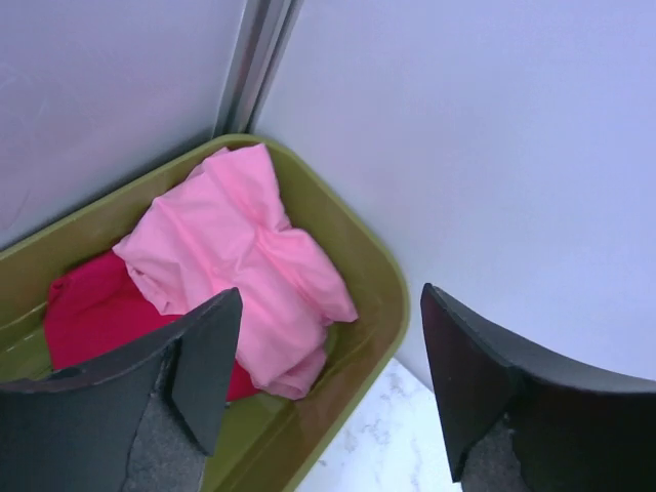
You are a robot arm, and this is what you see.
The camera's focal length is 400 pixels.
Operator: Would you say the crimson red cloth t-shirt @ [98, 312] is less than 31 inches from the gripper's fingertips? Reply YES or NO.
Robot: YES.
Operator: Would the gripper still be short of the pink cloth @ [219, 233] after advancing 3 inches in the direction it points? Reply YES or NO.
Robot: YES.
Operator: In gripper-forward terms, how far away is the olive-green plastic basket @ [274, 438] from the tips? Report lengths in inches. Leave out the unit.
Robot: 1.2
Operator: Which way is the olive-green plastic basket, left or right of the gripper jaws?
Robot: left
Operator: lateral offset of the pink cloth @ [219, 233] from the end effector's fingertips. Report lengths in inches. Leave out the unit. Use signs: + is right.
Robot: -4.5
